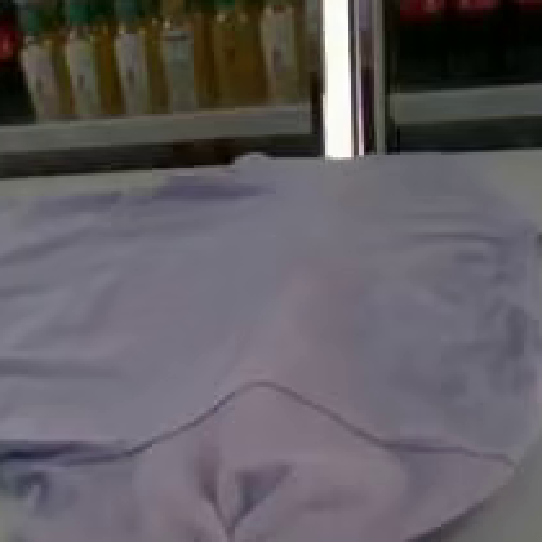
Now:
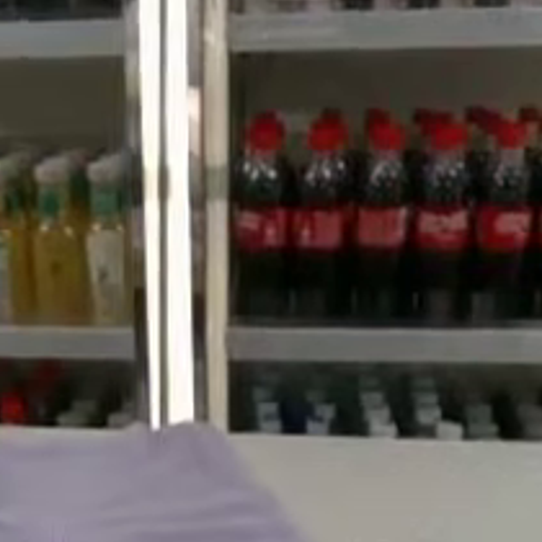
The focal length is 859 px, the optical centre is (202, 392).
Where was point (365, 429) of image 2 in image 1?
hidden
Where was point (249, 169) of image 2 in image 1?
out of view
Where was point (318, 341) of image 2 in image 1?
[477, 101]
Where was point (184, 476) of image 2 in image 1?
[385, 184]
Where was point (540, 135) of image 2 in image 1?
out of view
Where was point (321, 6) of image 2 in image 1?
out of view
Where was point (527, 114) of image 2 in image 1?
out of view
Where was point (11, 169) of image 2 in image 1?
out of view
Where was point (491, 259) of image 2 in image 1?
out of view
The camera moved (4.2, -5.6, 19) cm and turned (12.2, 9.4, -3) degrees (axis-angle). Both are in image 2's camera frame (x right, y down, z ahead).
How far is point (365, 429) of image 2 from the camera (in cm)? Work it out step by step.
Match in image 1: hidden, so can't triangulate
Estimated depth ≈ 109.3 cm
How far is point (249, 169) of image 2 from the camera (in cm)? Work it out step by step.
Match in image 1: out of view, so can't triangulate
Estimated depth ≈ 100.1 cm
